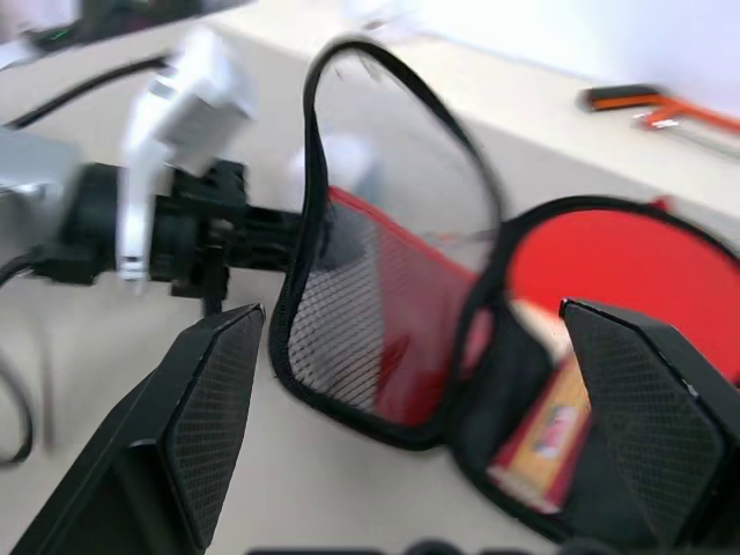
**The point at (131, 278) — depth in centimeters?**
20.0

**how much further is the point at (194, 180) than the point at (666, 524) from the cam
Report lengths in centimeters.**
14.0

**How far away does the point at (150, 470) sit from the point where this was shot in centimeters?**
6.0

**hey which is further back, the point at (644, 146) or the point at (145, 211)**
point at (644, 146)

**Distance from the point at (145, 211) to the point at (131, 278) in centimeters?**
3.1

